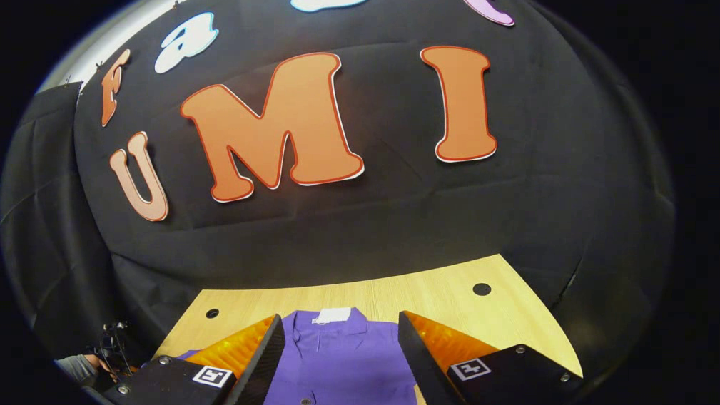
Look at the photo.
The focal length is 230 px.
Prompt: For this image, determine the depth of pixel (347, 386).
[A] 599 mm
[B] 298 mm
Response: B

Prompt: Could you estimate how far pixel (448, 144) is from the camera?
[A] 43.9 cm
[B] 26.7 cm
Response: A

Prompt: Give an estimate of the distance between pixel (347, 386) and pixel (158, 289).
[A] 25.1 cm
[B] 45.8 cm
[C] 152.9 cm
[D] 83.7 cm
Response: D

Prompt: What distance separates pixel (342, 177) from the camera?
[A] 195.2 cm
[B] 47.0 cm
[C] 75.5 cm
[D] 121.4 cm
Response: B

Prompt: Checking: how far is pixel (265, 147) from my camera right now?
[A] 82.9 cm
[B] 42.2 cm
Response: B

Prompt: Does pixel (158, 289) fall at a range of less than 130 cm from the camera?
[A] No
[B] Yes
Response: B

